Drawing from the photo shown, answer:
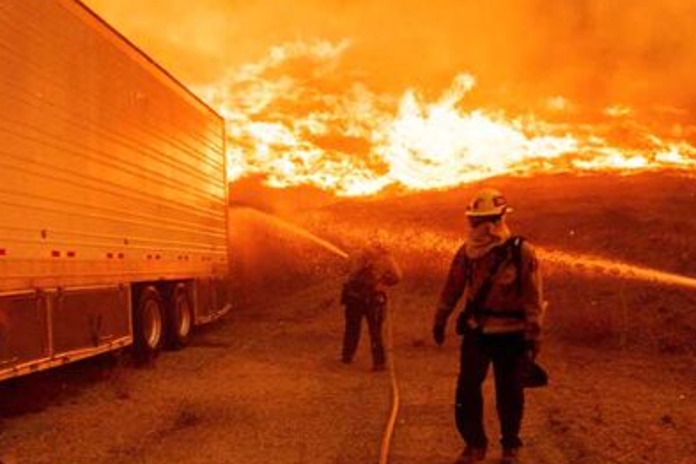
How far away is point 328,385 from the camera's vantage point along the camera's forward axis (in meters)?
10.9

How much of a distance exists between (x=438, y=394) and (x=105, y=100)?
559 centimetres

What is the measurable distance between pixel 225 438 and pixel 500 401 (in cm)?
268

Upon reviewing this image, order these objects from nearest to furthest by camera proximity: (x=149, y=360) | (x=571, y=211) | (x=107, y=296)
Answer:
(x=107, y=296) < (x=149, y=360) < (x=571, y=211)

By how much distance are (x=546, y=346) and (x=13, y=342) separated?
1020 cm

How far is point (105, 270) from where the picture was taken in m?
10.8

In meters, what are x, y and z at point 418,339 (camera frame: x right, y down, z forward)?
(1.41, 2.09, 16.25)

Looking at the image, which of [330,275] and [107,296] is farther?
[330,275]

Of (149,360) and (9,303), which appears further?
(149,360)

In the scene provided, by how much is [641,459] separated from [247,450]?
11.1 feet

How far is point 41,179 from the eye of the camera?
887 centimetres

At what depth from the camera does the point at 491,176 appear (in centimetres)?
4363

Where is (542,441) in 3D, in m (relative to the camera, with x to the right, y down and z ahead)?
(1.81, 1.94, 7.61)

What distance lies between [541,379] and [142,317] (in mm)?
7885

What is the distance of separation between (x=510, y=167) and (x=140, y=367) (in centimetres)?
3383

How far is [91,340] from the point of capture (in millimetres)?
10509

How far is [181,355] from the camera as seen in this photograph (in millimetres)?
14364

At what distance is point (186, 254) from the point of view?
15.1 m

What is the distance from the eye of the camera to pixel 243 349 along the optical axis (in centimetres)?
1508

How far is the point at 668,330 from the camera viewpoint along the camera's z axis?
1568cm

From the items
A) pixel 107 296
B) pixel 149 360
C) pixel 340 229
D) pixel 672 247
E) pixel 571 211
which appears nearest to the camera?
pixel 107 296

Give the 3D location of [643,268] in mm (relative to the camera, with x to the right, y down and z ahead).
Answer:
(7729, 952, 21122)
